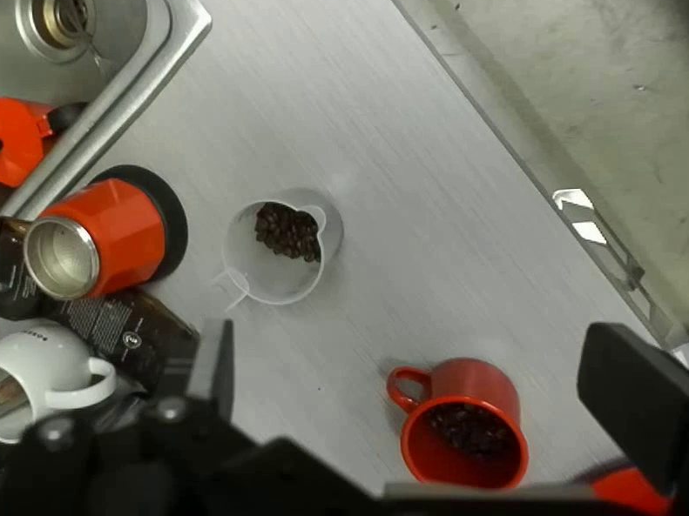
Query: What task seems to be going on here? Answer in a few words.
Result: handling or pouring coffee beans
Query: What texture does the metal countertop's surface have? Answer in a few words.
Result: brushed, with fine straight lines
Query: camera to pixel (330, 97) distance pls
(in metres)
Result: 0.540 m
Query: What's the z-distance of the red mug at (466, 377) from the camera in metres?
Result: 0.532 m
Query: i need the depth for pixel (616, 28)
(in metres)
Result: 1.345 m
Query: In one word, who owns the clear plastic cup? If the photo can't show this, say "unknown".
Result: unknown
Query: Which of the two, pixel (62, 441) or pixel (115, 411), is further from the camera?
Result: Pixel (115, 411)
